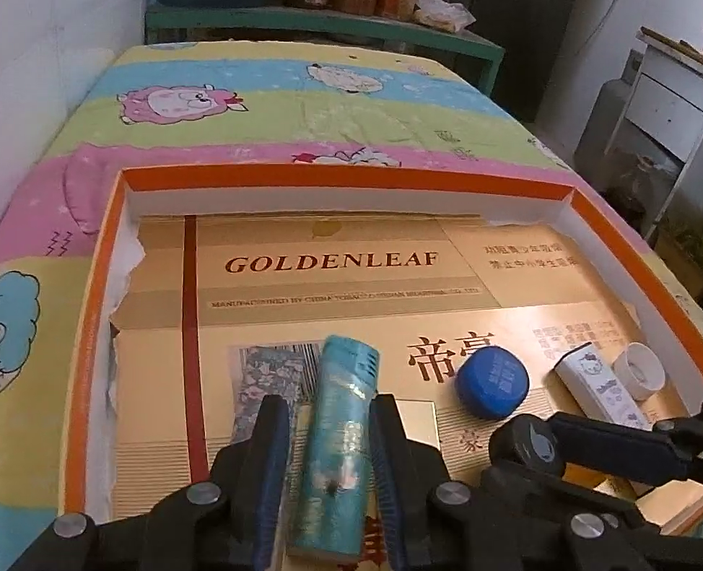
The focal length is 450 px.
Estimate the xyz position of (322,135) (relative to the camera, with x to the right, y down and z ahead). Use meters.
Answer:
(-0.023, -0.121, 0.342)

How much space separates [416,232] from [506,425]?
0.461 ft

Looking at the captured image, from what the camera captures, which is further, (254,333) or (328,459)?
(254,333)

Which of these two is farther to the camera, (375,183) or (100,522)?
(375,183)

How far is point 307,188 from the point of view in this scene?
0.239 metres

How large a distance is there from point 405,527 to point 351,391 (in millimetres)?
78

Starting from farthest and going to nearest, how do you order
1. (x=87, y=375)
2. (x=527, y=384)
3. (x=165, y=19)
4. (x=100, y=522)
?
1. (x=165, y=19)
2. (x=527, y=384)
3. (x=87, y=375)
4. (x=100, y=522)

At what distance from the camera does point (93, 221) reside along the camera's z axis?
0.711 ft

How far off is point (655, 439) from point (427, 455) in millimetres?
87

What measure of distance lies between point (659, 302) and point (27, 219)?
38.2 centimetres

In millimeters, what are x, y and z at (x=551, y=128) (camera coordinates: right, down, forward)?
(1087, -845, 2118)

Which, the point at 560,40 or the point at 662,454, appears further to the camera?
the point at 560,40

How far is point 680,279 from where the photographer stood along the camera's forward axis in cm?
105.3

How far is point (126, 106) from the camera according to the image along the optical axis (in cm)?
34.2

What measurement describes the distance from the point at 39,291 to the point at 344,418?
15.5 cm

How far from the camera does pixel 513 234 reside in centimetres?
27.9

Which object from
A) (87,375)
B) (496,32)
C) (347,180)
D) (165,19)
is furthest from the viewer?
(496,32)

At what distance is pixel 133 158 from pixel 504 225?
259mm

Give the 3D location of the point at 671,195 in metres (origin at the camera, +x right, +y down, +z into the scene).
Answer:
(0.975, -0.274, 1.070)

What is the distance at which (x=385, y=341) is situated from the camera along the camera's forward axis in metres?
0.186

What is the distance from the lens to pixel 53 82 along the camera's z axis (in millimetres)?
290

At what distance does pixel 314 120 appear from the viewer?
363mm

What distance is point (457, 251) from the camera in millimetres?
250
